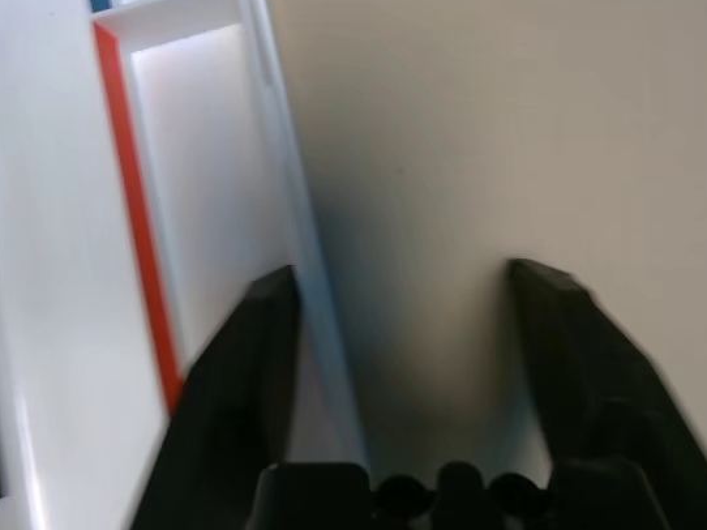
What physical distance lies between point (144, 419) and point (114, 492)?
0.018 metres

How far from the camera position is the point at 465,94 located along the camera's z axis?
0.121 metres

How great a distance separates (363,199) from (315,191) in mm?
12

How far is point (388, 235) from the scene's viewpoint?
4.83 inches

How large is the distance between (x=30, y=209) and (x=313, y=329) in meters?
0.074

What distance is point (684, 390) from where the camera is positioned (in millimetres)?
111

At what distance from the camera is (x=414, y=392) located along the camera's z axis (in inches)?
4.80

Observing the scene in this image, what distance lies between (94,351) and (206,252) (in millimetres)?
36

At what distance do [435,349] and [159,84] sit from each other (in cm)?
9.6

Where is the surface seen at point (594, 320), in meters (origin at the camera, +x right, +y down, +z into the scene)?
(0.041, 0.010, 0.087)

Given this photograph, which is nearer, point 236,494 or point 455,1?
point 236,494

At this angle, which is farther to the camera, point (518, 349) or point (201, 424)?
point (518, 349)

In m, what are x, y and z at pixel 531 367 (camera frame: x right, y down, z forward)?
(0.036, 0.021, 0.102)

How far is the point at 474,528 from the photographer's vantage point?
5.6 centimetres

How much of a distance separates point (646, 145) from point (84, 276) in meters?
0.134

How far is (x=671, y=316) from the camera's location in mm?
112

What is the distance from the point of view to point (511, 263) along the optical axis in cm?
11.9

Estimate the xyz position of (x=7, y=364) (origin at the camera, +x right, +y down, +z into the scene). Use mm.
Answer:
(-82, 24, 124)

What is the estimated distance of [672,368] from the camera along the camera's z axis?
0.111 meters

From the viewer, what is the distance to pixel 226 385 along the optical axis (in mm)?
78
